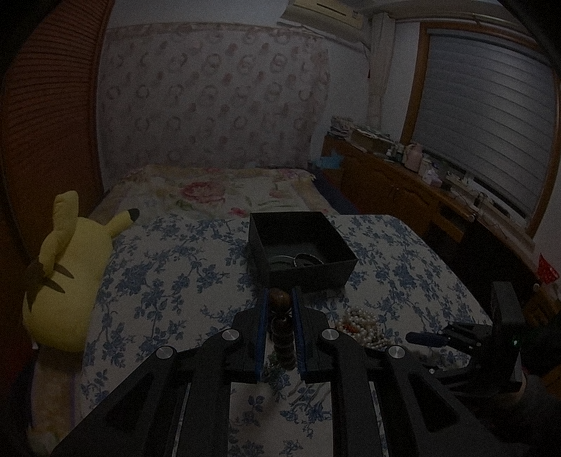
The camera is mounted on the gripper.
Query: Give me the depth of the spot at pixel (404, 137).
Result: The camera is separated from the spot at pixel (404, 137) by 5.6 feet.
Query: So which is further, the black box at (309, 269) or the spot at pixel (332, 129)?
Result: Looking at the black box at (309, 269) and the spot at pixel (332, 129), the one further back is the spot at pixel (332, 129).
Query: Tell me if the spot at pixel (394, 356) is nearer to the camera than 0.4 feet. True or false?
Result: true
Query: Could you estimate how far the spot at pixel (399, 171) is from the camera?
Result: From the viewpoint of this photo, the spot at pixel (399, 171) is 4.7 feet away.
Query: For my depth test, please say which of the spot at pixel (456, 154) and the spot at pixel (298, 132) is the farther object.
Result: Of the two, the spot at pixel (456, 154) and the spot at pixel (298, 132), the farther is the spot at pixel (298, 132).
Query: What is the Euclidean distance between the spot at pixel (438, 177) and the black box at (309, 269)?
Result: As the crow flies, the spot at pixel (438, 177) to the black box at (309, 269) is 5.7 feet.
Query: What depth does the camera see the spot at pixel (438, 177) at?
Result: From where the picture was taken, the spot at pixel (438, 177) is about 4.5 feet away.
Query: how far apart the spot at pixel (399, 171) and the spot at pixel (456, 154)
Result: A string stretched from the spot at pixel (399, 171) to the spot at pixel (456, 154) would measure 2.1 feet.
